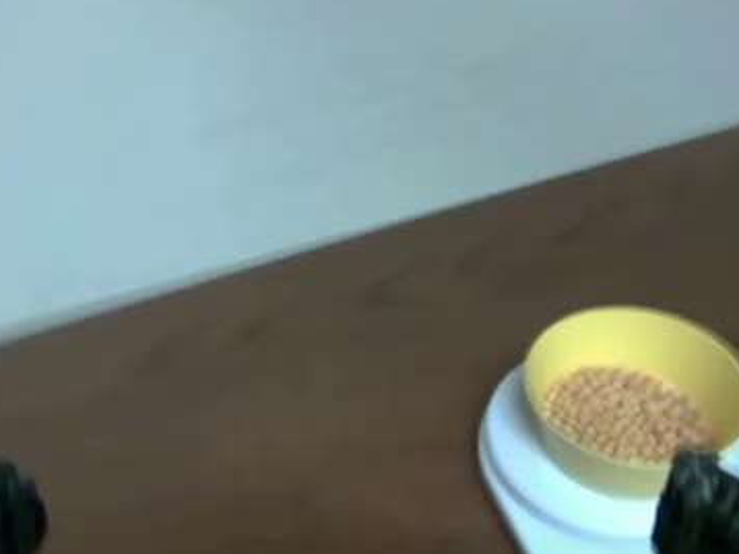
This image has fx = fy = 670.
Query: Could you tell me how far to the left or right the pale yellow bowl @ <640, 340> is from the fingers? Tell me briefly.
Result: Estimate: 17.7 cm right.
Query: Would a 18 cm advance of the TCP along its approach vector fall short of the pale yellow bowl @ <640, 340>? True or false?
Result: true
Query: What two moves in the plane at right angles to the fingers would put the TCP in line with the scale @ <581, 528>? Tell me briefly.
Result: Slide 12.0 cm right and 20.9 cm down.
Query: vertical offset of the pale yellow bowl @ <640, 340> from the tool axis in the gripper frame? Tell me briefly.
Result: The gripper should go 15.3 cm down.
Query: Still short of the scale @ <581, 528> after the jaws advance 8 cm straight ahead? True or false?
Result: true
